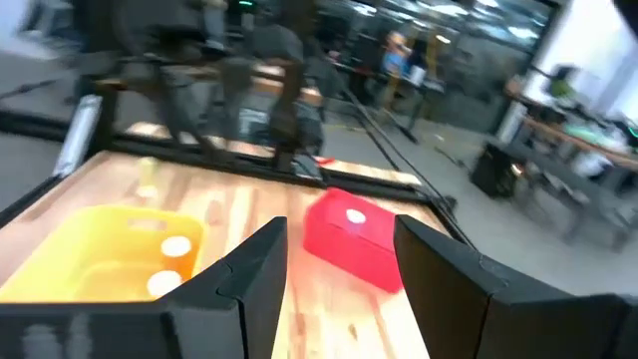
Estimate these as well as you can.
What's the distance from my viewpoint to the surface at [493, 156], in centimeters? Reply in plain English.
The z-distance from the camera to the surface at [493, 156] is 333.4 cm.
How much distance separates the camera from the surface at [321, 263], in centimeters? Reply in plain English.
From the viewpoint of this photo, the surface at [321, 263] is 50.2 cm away.
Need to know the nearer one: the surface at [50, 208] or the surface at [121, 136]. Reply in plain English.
Of the two, the surface at [50, 208] and the surface at [121, 136], the one nearest the camera is the surface at [50, 208].
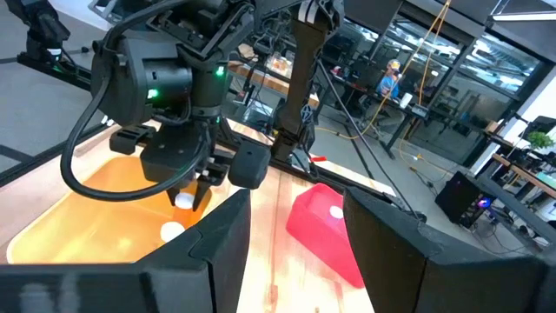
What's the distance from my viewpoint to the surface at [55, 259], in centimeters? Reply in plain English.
The z-distance from the camera to the surface at [55, 259] is 29.6 cm.
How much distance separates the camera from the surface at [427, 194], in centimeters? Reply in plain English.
From the viewpoint of this photo, the surface at [427, 194] is 358.9 cm away.
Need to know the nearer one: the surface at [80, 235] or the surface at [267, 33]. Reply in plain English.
Of the two, the surface at [80, 235] and the surface at [267, 33], the one nearest the camera is the surface at [80, 235].
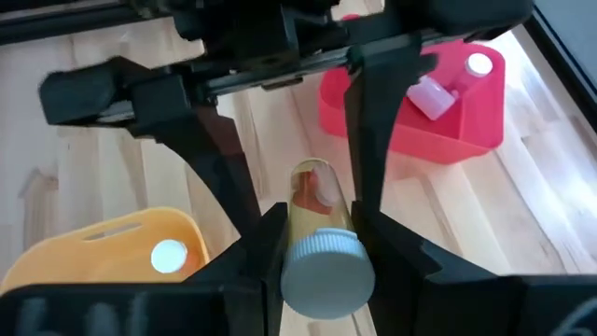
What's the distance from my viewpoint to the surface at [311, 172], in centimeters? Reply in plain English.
The z-distance from the camera to the surface at [311, 172] is 12.1 cm.
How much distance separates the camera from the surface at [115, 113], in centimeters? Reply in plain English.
From the viewpoint of this photo, the surface at [115, 113] is 11.6 cm away.
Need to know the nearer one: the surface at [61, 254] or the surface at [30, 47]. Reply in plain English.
Of the two, the surface at [61, 254] and the surface at [30, 47], the one nearest the camera is the surface at [61, 254].
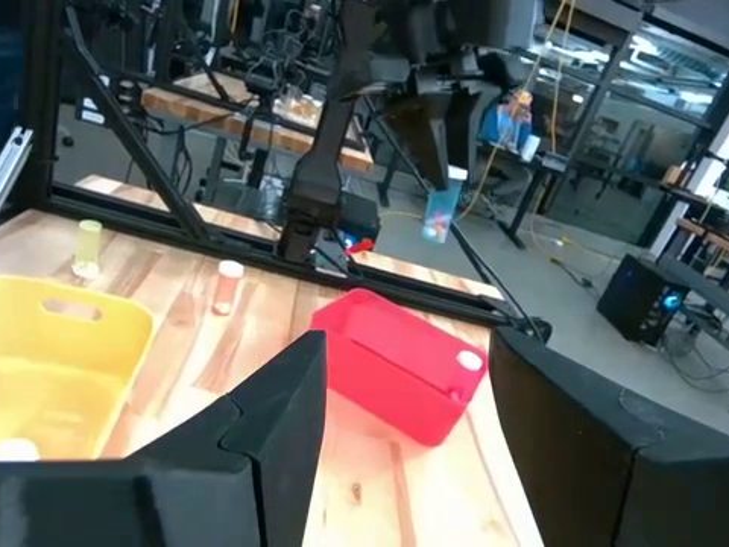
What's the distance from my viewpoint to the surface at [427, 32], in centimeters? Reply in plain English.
The z-distance from the camera to the surface at [427, 32] is 35.0 cm.
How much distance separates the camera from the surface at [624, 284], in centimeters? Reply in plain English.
From the viewpoint of this photo, the surface at [624, 284] is 338.3 cm away.
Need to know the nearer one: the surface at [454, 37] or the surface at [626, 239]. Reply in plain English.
Of the two, the surface at [454, 37] and the surface at [626, 239], the one nearest the camera is the surface at [454, 37].
